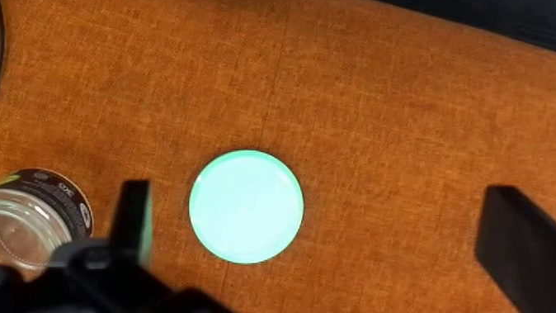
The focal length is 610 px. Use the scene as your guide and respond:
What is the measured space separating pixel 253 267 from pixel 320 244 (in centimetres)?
5.4

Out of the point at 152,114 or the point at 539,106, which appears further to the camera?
the point at 539,106

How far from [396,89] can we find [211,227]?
17.7cm

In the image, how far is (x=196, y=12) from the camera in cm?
44.9

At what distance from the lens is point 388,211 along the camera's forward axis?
0.48m

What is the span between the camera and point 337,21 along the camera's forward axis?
46.7cm

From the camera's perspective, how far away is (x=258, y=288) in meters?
0.47

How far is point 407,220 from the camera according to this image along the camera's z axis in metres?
0.48

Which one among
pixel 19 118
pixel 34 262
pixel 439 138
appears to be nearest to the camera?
pixel 34 262

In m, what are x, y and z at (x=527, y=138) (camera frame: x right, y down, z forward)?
(0.191, -0.015, 0.493)

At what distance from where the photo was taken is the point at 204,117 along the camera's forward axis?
17.87 inches

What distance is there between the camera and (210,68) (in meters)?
0.45

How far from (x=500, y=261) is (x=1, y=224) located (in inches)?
12.09

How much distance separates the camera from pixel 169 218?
45.7cm

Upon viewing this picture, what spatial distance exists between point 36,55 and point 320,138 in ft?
0.73

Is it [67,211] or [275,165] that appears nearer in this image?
[67,211]

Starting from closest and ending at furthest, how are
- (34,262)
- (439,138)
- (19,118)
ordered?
(34,262) < (19,118) < (439,138)

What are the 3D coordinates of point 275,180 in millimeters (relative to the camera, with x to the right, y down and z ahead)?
(-3, 18, 454)

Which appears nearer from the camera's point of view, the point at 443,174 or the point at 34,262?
the point at 34,262

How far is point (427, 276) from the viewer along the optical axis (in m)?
0.49

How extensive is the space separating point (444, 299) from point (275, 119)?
193 mm

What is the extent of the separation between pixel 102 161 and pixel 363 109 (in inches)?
7.98

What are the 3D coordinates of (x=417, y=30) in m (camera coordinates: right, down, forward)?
(0.106, -0.098, 0.478)
